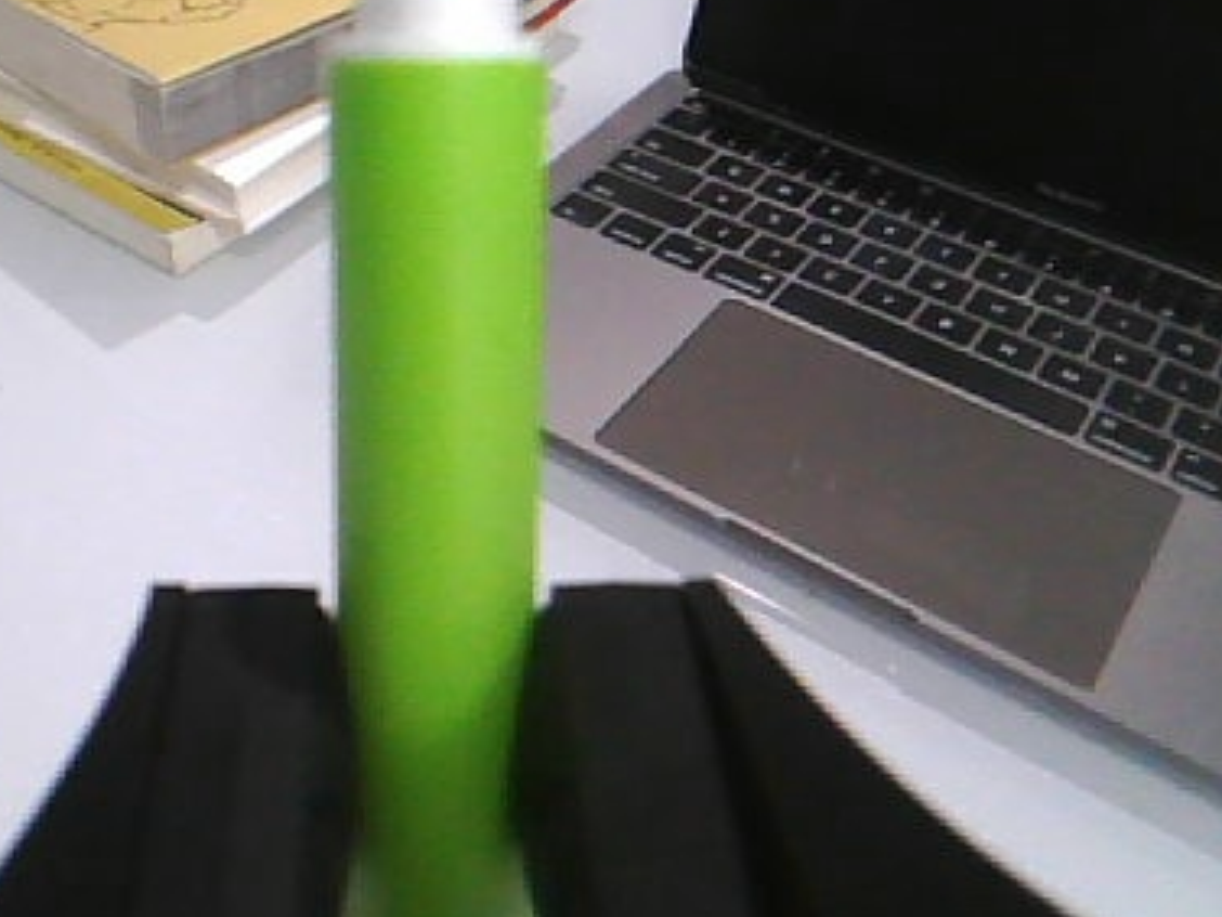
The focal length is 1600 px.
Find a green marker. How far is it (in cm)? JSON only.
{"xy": [437, 76], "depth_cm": 9.6}
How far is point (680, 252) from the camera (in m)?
0.513
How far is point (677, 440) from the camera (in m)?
0.441
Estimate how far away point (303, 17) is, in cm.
49.9
